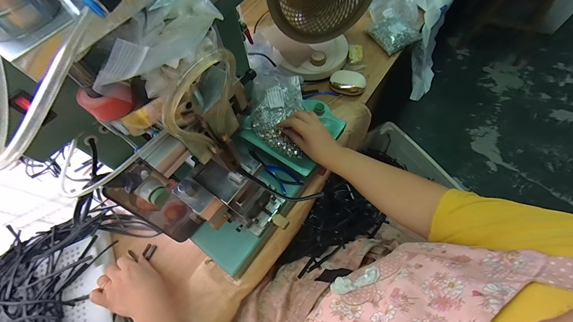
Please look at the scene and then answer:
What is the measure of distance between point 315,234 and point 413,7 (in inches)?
27.89

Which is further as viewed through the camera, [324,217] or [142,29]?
[324,217]

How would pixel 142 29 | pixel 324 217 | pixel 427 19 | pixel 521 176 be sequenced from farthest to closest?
pixel 521 176
pixel 427 19
pixel 324 217
pixel 142 29

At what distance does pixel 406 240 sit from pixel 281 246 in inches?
10.51

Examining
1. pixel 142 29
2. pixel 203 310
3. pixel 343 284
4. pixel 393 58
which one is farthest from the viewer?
pixel 393 58

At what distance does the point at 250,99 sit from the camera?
51.8cm

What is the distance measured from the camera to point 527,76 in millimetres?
1643

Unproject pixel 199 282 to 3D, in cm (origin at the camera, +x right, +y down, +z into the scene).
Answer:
(-15.6, 21.8, 45.1)

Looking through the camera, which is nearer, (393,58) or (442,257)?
(442,257)

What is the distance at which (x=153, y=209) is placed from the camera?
40.0cm

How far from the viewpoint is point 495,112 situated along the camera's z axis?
1.527 meters

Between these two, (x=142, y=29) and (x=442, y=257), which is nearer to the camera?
(x=142, y=29)

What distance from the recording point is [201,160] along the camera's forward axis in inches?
11.60

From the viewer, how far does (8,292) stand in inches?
16.96

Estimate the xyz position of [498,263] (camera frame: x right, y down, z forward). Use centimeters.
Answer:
(20.6, 10.0, 24.5)

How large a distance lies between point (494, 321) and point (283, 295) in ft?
1.120

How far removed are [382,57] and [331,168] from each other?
41.6 centimetres

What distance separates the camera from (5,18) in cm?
12.7

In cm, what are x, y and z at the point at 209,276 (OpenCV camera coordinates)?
(-13.9, 20.9, 45.5)

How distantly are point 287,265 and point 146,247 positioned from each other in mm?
289

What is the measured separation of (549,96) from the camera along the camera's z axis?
5.089 ft

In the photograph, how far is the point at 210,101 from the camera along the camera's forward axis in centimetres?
27.3

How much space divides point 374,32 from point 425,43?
194 mm
